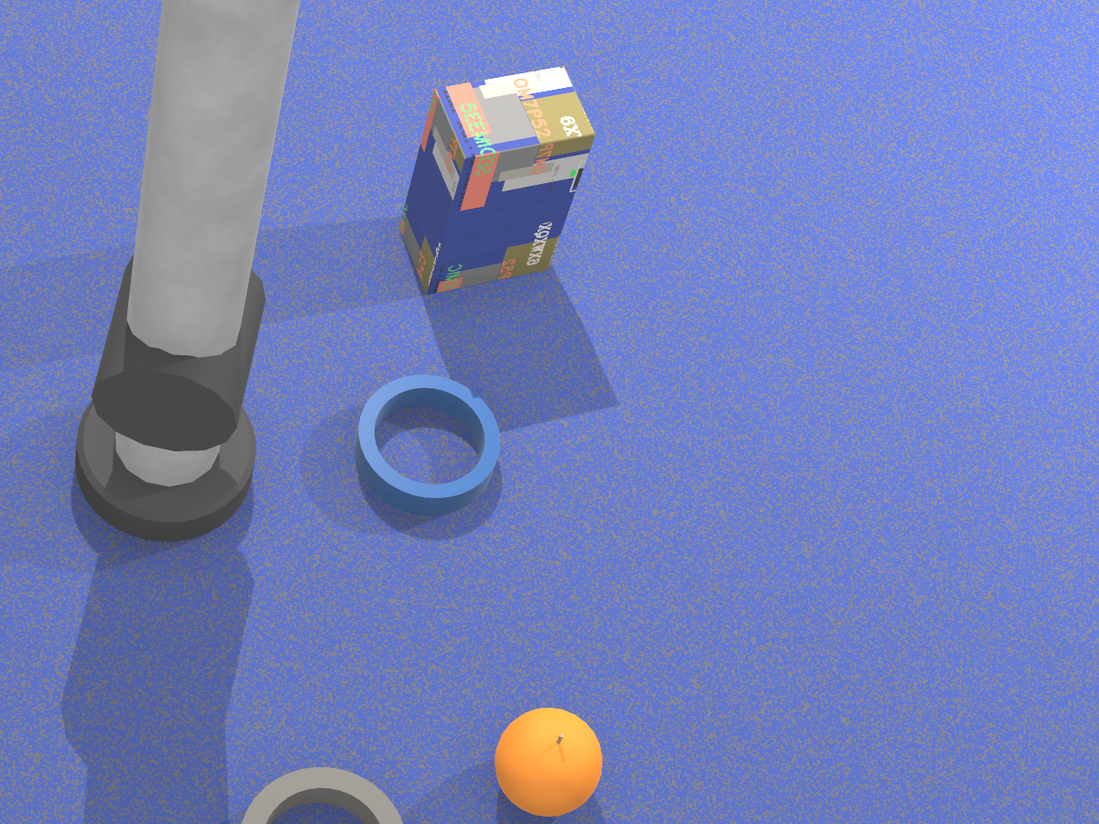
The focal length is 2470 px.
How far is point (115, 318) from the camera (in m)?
1.505
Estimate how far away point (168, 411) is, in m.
1.495
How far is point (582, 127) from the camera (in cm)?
165.9
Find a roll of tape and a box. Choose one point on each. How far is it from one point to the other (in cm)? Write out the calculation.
Roll of tape: pixel (445, 401), depth ≈ 170.4 cm
Box: pixel (495, 178), depth ≈ 166.0 cm
Offset in the image plane ≈ 15.4 cm
Depth offset = 170.4 - 166.0 = 4.4 cm
Total distance = √(offset in the image plane² + depth offset²) = √(15.4² + 4.4²) = 16.0 cm
